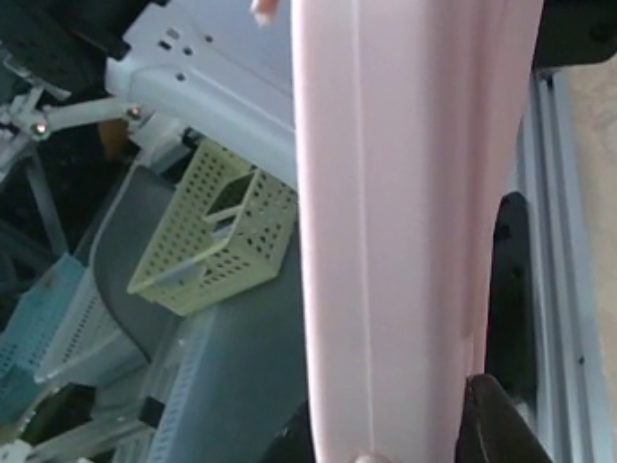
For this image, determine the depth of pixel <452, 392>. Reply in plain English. Roughly 5.7cm from the viewpoint.
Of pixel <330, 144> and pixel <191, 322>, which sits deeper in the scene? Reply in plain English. The more distant is pixel <191, 322>.
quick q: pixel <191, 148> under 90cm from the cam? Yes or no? no
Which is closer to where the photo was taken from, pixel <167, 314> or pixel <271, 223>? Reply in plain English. Pixel <271, 223>, by the look of it.
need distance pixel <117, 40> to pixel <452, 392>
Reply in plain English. Close to 41.5cm.
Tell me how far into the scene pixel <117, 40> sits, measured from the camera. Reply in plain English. Roughly 43.1cm.
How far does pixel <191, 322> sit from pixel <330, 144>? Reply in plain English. Straight line: 92.0cm.
